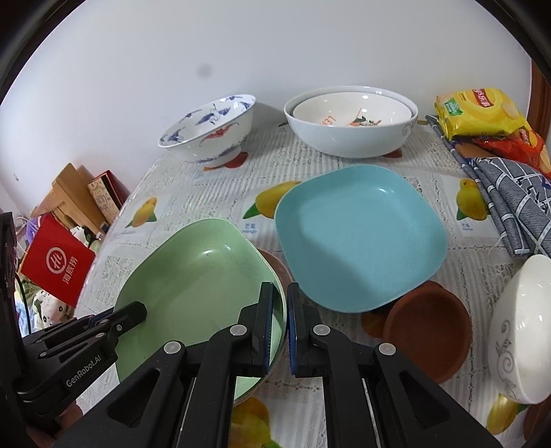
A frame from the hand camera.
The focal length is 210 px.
**Camera distance of the spot at (x=198, y=328)? I need it in centimetres.**
14.4 centimeters

**Is the spot at (x=181, y=272) or the spot at (x=270, y=105) the nearer one?**
The spot at (x=181, y=272)

**What is the depth value of the spot at (x=406, y=234)? I need it in centimetres.**
17.6 centimeters

**Give me the depth of the spot at (x=338, y=73). I need it in centimetres.**
29.0 centimeters

**How far away from the viewer does the spot at (x=222, y=191) sit? I need it in centimetres.**
28.7 centimeters

**Has the spot at (x=155, y=194) got more than 79 centimeters of space between it and the camera? Return a boolean.**
False

